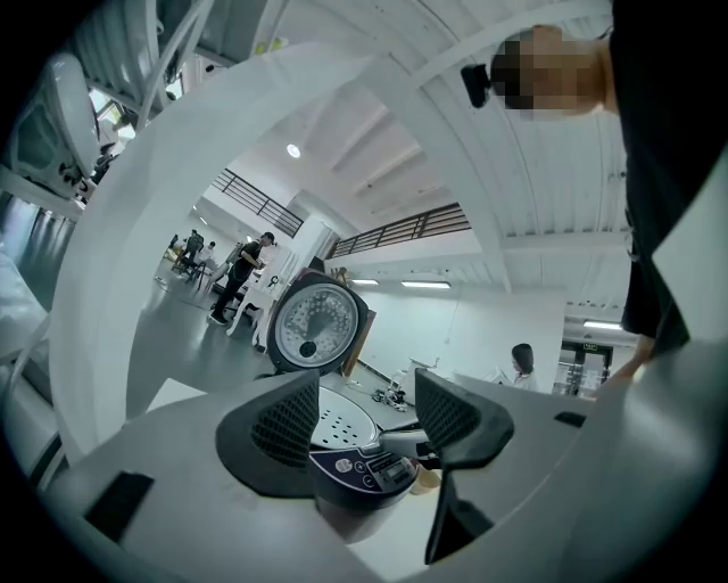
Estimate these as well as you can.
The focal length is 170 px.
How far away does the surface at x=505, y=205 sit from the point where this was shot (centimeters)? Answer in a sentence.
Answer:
The distance between the lens and the surface at x=505, y=205 is 147.2 cm.
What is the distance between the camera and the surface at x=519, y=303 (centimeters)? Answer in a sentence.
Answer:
The estimated depth of the surface at x=519, y=303 from the camera is 238.8 cm.
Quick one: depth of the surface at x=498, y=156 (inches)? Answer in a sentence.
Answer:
The estimated depth of the surface at x=498, y=156 from the camera is 42.1 in.
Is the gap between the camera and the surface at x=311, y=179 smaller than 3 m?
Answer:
no
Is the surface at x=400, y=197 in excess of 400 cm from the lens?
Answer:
yes
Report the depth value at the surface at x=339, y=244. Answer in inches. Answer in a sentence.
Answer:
The surface at x=339, y=244 is at a depth of 261.3 in.
